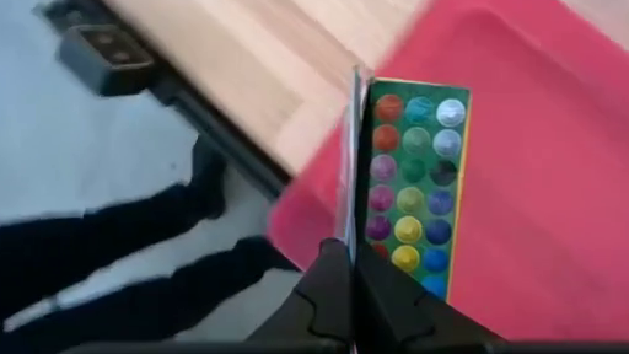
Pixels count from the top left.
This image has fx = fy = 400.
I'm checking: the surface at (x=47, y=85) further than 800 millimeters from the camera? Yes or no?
Yes
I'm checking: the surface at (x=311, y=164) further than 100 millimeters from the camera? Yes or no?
Yes
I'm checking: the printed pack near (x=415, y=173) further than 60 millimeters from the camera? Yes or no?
Yes
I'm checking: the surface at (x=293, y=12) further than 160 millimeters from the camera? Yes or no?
Yes
